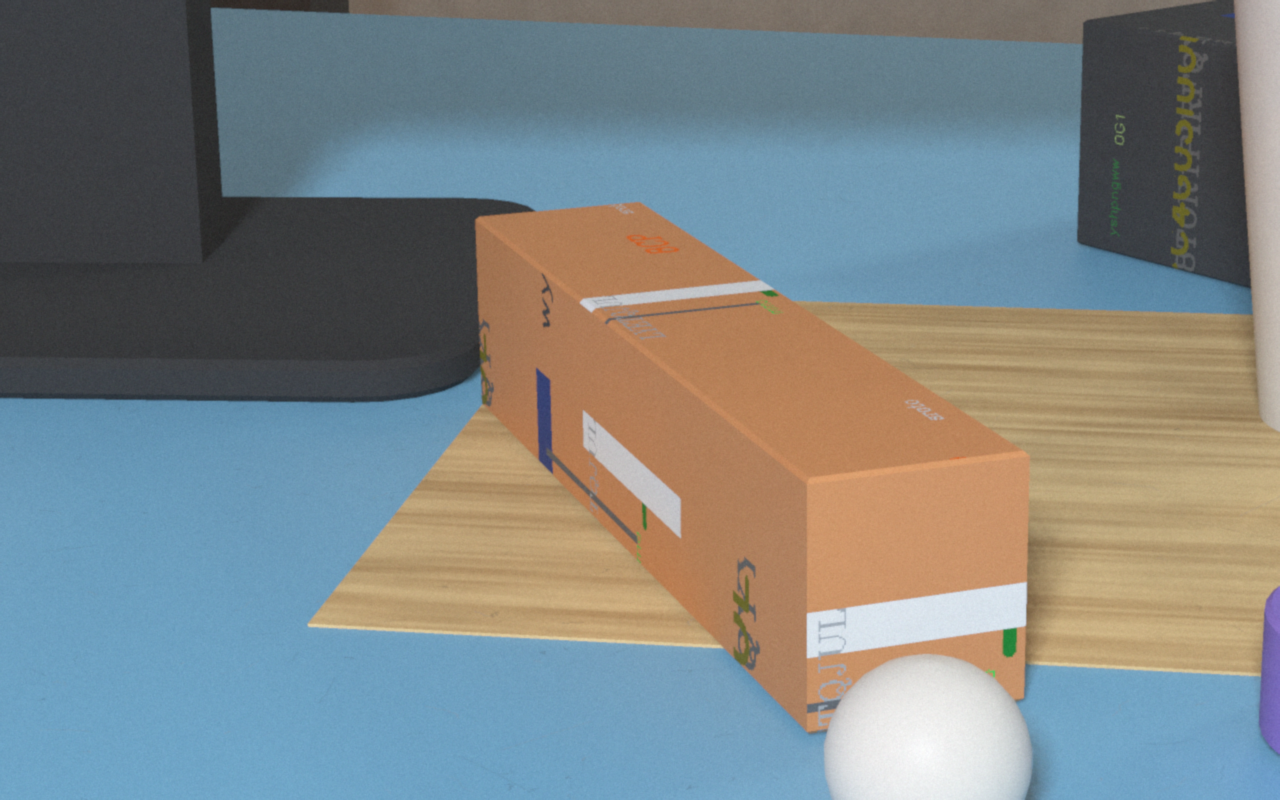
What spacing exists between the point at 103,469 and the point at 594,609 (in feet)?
0.45

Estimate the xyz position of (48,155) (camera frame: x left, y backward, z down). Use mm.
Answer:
(153, -727, -63)

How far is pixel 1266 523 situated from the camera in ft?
1.82

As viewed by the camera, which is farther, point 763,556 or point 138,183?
point 138,183

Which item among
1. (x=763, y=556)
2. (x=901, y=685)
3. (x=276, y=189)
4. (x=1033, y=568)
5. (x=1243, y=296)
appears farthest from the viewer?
(x=276, y=189)

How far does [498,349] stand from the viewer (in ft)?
2.03

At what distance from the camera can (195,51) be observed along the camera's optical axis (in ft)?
2.37

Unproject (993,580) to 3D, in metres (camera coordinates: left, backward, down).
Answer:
(-0.058, -0.463, 0.030)

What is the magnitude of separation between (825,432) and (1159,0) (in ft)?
11.93

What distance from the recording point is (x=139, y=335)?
666 mm

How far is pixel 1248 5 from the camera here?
58.5cm

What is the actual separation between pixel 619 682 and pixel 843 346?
80 mm

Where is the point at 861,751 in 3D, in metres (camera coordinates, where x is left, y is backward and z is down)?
(-0.032, -0.404, 0.050)

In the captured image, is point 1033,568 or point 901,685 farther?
point 1033,568

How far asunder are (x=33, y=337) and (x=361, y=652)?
20.0 cm

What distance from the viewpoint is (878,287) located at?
2.412 feet

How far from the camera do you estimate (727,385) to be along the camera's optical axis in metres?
0.50

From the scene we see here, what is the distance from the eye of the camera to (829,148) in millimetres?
904

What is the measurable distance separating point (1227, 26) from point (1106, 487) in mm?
210

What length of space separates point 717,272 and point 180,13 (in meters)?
0.20

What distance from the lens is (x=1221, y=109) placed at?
72.1 cm

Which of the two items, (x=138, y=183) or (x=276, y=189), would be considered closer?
(x=138, y=183)

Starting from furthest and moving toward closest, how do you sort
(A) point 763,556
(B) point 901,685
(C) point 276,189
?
(C) point 276,189, (A) point 763,556, (B) point 901,685
